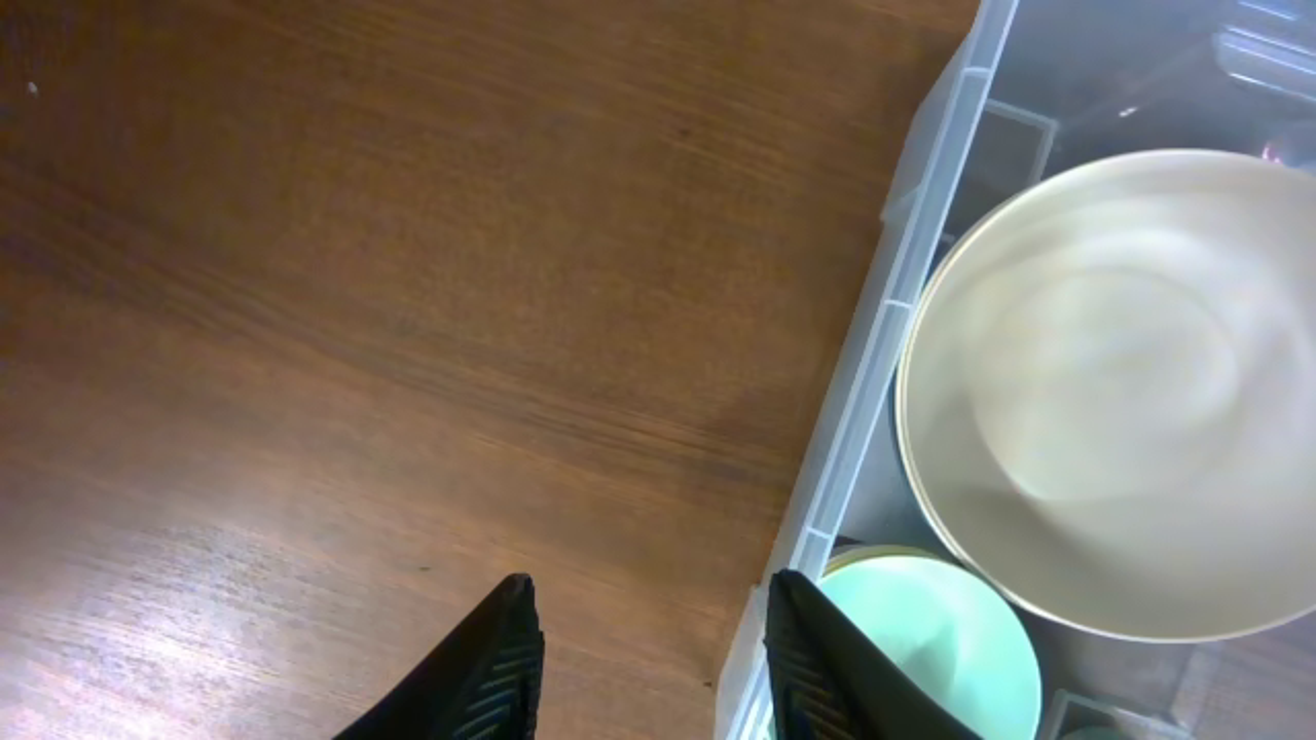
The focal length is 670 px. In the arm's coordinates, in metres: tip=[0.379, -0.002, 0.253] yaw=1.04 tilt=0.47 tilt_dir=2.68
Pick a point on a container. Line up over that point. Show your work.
Container: pixel (1084, 81)
Where the gripper would land: (676, 439)
Error right in the image ≈ 0.192 m
Error up in the image ≈ 0.174 m
Image right, in the arm's axes = (cos(yaw), sin(yaw)) = (cos(1.04), sin(1.04)) = (0.506, 0.862)
Image up, in the arm's axes = (-sin(yaw), cos(yaw)) = (-0.862, 0.506)
Move = error right × image right + error up × image up = 0.192 × (0.506, 0.862) + 0.174 × (-0.862, 0.506) = (-0.053, 0.254) m
Goal = tip + move = (0.379, -0.002) + (-0.053, 0.254) = (0.326, 0.252) m
Length of the move = √((-0.053)² + 0.254²) = 0.259 m
Lined up already (within 0.02 m)? 0.259 ≥ 0.02, so no
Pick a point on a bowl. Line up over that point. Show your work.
Bowl: pixel (1107, 377)
Where the gripper would land: (676, 439)
Error right in the image ≈ 0.212 m
Error up in the image ≈ 0.035 m
Image right, in the arm's axes = (cos(yaw), sin(yaw)) = (cos(1.04), sin(1.04)) = (0.506, 0.862)
Image up, in the arm's axes = (-sin(yaw), cos(yaw)) = (-0.862, 0.506)
Move = error right × image right + error up × image up = 0.212 × (0.506, 0.862) + 0.035 × (-0.862, 0.506) = (0.077, 0.200) m
Goal = tip + move = (0.379, -0.002) + (0.077, 0.200) = (0.456, 0.198) m
Length of the move = √(0.077² + 0.200²) = 0.214 m
Lined up already (within 0.02 m)? 0.214 ≥ 0.02, so no
